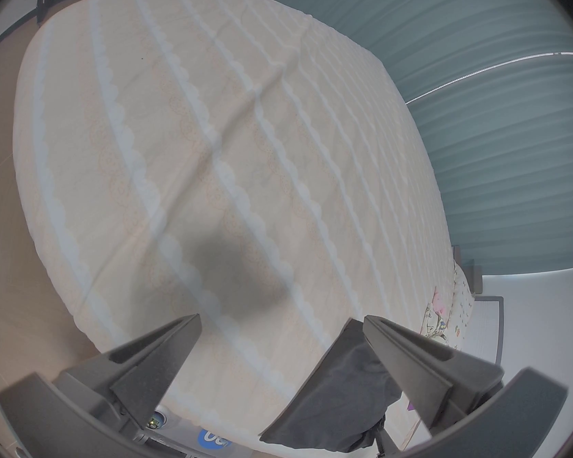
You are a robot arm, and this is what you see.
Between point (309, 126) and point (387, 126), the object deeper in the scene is point (387, 126).
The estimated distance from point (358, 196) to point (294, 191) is 0.135 metres.
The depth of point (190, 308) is 0.122 metres.
